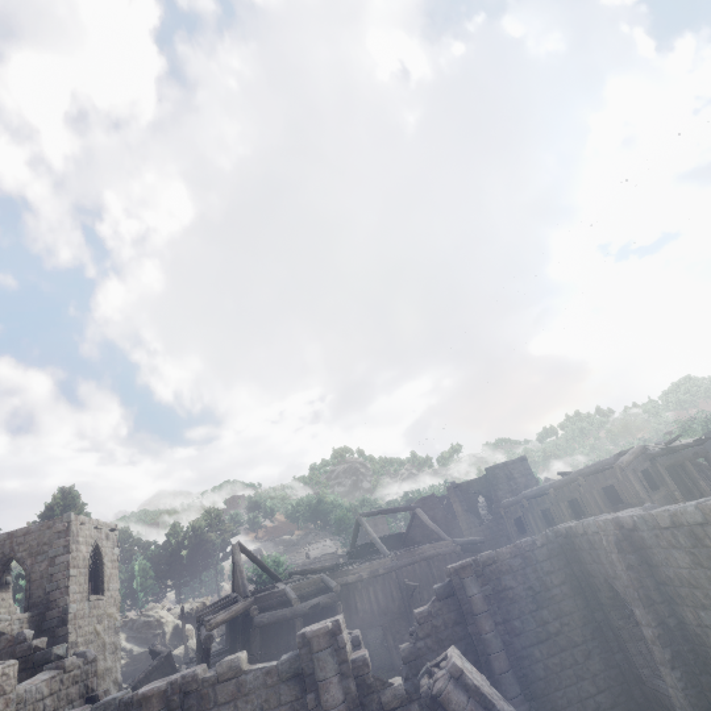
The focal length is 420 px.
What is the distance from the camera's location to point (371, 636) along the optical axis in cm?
3252

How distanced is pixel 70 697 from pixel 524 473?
3346 cm

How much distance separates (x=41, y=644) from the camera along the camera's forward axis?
687 inches

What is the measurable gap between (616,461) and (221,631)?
1936 inches

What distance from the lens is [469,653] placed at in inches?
647

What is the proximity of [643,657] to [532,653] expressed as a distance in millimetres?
3579

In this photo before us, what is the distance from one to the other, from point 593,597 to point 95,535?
89.7 feet

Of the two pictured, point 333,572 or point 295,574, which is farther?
point 295,574

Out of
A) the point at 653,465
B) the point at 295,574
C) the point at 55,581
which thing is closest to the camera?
the point at 653,465

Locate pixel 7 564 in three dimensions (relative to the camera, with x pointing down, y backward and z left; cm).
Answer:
(1136, -2358, 1899)

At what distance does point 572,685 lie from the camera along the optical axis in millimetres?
15888

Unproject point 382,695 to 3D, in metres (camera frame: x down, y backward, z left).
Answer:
(9.18, -11.92, -0.73)

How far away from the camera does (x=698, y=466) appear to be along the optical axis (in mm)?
25286

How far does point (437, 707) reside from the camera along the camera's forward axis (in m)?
11.7

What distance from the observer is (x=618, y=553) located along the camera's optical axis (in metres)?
13.2

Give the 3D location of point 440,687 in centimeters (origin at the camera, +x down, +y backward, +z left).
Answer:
(875, -1162, -223)

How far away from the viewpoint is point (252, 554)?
30.4 metres

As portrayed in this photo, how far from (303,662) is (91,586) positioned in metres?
23.1

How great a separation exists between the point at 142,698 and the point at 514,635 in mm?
12732

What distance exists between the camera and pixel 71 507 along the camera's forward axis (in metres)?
52.8

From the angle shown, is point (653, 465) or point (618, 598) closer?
point (618, 598)

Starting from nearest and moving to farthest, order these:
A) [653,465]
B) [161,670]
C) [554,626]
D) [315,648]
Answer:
[315,648] < [554,626] < [653,465] < [161,670]

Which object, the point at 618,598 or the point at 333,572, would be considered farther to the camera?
the point at 333,572
